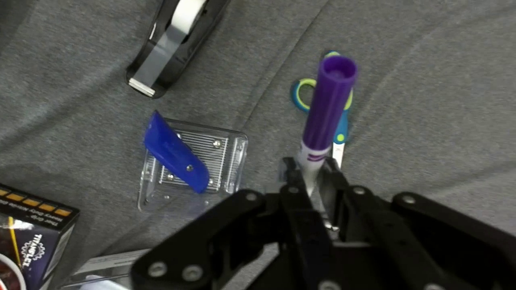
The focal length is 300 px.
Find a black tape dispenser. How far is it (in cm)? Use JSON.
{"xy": [187, 18], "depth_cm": 29.7}
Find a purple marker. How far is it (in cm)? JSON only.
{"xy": [337, 67], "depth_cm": 11.1}
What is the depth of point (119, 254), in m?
0.377
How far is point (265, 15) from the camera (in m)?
0.369
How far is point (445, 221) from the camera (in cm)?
10.5
